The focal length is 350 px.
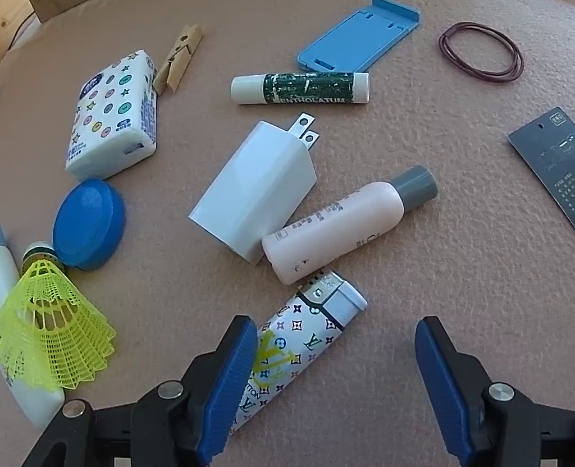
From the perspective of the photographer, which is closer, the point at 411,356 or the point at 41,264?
the point at 411,356

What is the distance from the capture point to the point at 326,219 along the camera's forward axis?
4.98 inches

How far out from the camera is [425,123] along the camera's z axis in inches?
6.02

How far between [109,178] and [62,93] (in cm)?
14.3

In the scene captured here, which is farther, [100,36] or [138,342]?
[100,36]

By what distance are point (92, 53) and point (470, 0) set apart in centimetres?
31.9

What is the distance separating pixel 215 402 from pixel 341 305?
6.2 cm

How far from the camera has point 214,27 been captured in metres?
0.218

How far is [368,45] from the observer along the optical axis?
174 millimetres

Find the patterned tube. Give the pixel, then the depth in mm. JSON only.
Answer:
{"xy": [297, 350], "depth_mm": 123}

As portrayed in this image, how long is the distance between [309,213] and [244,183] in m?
0.039

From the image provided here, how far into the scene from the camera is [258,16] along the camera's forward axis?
211 mm

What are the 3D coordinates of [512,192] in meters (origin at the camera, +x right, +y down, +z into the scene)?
(0.101, -0.019, 0.132)

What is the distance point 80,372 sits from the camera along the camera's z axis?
0.481 feet

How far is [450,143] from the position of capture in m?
0.147

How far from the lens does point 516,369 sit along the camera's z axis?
10.8cm

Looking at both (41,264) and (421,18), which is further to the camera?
(421,18)

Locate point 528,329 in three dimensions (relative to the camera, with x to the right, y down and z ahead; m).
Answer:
(0.097, 0.040, 0.112)
